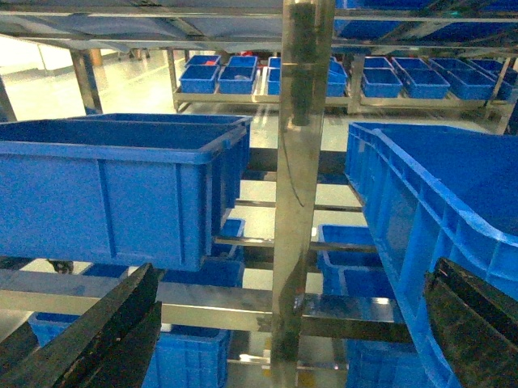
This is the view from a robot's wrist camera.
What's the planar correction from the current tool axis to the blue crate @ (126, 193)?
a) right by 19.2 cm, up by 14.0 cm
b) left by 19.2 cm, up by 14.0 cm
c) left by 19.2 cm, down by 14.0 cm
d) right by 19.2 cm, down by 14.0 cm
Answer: c
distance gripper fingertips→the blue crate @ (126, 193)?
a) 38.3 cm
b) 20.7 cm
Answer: a
